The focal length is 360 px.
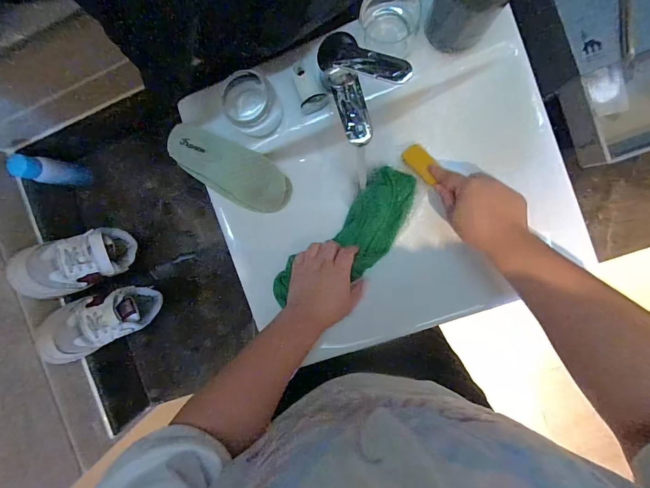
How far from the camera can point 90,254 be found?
0.565 m

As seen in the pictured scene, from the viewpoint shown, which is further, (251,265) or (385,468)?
(251,265)

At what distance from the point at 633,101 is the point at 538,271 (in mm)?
334

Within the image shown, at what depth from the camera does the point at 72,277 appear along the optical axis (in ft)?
1.859

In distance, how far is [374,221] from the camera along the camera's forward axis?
597mm

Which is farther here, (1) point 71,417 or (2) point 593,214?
(2) point 593,214

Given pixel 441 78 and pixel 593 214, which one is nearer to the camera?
pixel 441 78

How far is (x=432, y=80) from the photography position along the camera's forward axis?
0.531 m

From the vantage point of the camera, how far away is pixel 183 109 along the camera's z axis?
53.0cm

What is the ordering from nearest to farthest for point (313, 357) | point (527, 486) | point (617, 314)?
point (527, 486), point (617, 314), point (313, 357)

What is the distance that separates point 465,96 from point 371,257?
0.870 feet

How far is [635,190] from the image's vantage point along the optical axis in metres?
0.608

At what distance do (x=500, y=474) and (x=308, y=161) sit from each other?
1.551ft

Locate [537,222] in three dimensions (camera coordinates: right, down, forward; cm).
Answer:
(29.3, -3.0, 52.9)

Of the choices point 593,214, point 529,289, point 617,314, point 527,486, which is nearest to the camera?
point 527,486

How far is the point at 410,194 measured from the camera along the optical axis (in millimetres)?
599

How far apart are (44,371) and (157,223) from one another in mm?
299

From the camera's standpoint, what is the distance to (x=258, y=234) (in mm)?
573

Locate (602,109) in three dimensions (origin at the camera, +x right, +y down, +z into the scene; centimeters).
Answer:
(38.3, -18.7, 53.6)

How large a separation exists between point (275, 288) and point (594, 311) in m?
0.376

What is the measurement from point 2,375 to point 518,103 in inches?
30.19

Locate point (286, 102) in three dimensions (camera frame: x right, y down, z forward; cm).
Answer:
(-5.6, -19.9, 50.7)

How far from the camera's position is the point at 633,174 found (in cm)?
60.2
